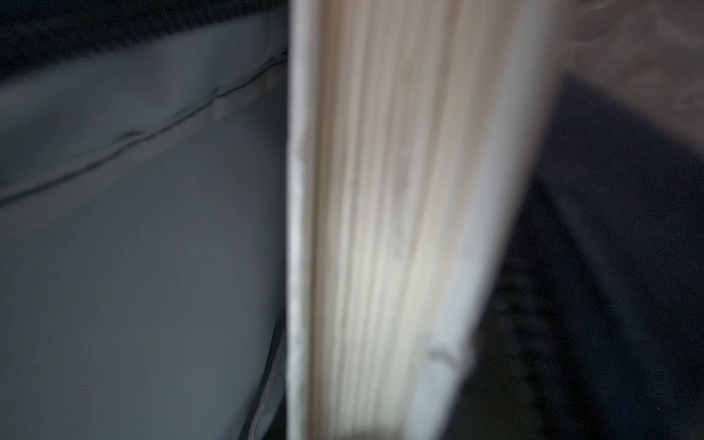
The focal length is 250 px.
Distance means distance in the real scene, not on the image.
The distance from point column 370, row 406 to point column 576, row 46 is 6.5 inches.
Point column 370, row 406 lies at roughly 2.4 inches from the camera.
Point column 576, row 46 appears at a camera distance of 4.5 inches.
